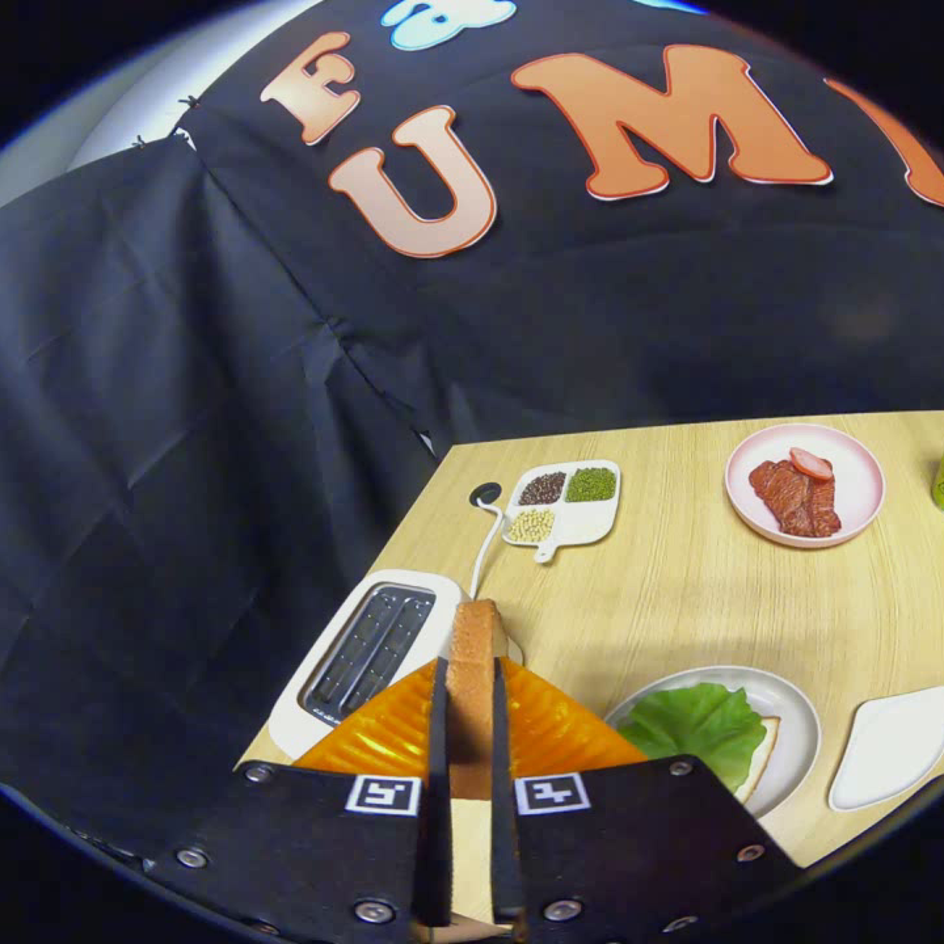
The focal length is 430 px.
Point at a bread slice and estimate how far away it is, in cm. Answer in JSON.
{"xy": [770, 723], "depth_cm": 23.1}
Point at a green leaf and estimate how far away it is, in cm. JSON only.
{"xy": [700, 723], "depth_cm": 25.7}
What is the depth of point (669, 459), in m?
0.562
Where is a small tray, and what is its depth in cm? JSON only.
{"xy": [584, 519], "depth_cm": 52.0}
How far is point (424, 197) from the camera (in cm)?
55.6
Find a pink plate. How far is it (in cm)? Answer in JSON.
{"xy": [765, 447], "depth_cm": 46.9}
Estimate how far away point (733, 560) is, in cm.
39.0
